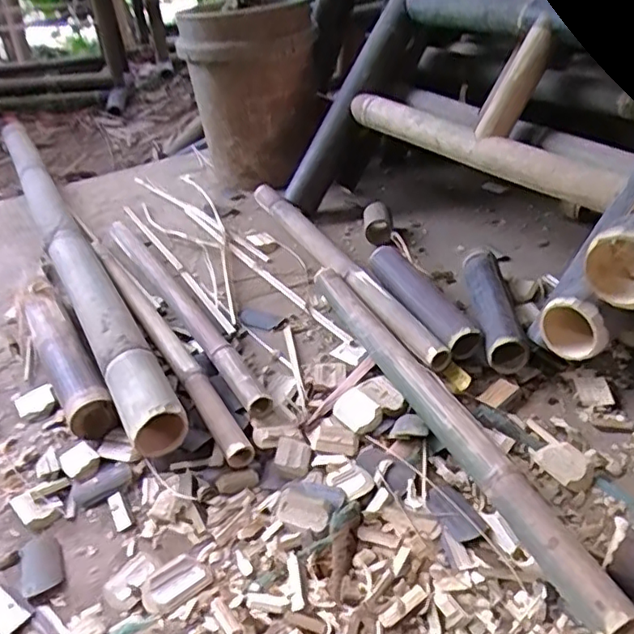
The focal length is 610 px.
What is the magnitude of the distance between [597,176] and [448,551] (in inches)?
20.97

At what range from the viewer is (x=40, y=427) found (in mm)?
792

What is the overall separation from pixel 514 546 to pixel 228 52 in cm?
96.0

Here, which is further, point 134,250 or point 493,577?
point 134,250

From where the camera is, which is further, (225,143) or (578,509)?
(225,143)

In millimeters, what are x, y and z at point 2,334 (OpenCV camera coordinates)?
(-498, 27, 967)

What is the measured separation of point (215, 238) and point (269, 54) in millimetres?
357

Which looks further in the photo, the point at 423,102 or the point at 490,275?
the point at 423,102

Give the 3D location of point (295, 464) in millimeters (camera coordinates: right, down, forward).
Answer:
(-25, 171, 701)

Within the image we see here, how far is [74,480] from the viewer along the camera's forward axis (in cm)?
71.6

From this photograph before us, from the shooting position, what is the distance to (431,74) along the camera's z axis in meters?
1.273

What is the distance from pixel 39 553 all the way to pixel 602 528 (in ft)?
1.933

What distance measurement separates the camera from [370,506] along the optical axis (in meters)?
0.650

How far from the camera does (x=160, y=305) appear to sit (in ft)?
3.259

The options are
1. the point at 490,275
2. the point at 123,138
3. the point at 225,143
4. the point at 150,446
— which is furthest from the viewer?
the point at 123,138

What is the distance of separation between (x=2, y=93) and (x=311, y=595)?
7.115ft

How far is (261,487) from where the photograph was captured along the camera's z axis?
68.6 cm

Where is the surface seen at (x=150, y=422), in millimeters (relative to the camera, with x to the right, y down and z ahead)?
(-187, 118, 683)

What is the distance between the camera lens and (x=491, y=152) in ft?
3.035

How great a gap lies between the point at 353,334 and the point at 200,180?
0.723 m

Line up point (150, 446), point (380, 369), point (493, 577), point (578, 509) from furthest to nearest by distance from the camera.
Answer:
1. point (380, 369)
2. point (150, 446)
3. point (578, 509)
4. point (493, 577)

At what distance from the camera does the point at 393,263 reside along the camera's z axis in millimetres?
964

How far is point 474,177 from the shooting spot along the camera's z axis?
1.283 metres
